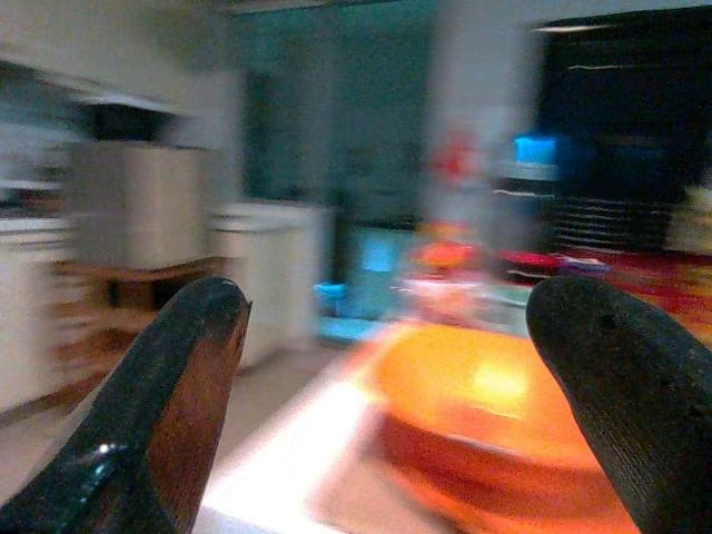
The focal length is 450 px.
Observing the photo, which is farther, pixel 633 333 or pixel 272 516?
pixel 272 516

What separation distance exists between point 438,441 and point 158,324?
0.704ft

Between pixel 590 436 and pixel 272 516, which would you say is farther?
pixel 272 516

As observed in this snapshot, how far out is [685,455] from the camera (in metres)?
0.060

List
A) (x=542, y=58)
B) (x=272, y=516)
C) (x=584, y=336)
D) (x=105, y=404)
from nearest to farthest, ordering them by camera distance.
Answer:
(x=105, y=404)
(x=584, y=336)
(x=272, y=516)
(x=542, y=58)

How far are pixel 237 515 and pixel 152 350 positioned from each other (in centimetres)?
23.1

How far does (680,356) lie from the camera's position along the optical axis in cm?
6.4

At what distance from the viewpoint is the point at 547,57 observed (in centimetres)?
76.4

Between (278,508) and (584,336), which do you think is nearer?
(584,336)

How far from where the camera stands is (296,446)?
1.042ft

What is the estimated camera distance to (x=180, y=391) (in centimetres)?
6.3

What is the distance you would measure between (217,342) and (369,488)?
23.3cm

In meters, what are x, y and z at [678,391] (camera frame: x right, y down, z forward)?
(0.044, 0.018, 0.061)

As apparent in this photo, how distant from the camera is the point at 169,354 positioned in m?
0.066

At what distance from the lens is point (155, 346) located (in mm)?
67

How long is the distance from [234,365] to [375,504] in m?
0.211

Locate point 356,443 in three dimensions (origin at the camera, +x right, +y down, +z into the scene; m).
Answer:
(0.000, 0.131, 0.324)

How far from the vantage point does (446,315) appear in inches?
21.48

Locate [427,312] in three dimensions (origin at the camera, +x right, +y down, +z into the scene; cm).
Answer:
(8.8, 6.1, 55.0)

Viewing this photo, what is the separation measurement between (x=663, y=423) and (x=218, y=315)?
72 mm

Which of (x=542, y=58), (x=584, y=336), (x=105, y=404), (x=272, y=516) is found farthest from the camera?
(x=542, y=58)

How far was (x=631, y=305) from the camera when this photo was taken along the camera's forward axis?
0.077m

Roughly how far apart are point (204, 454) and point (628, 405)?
2.71 inches
